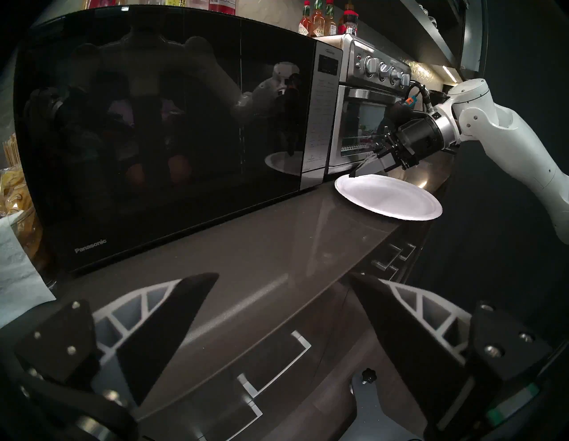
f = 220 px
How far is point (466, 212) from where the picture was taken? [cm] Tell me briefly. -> The range from the camera to point (466, 212) is 68.8 centimetres.
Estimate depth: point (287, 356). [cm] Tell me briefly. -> Point (287, 356) sits 29.3 centimetres from the camera.
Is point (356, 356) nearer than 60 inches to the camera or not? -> yep
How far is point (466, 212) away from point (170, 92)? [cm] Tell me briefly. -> Measured in 3D, the distance from point (466, 212) to point (170, 92) is 91.7 centimetres.
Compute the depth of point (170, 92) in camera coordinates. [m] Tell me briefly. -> In this image, the depth of point (170, 92) is roughly 0.230 metres.
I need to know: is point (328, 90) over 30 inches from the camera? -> nope
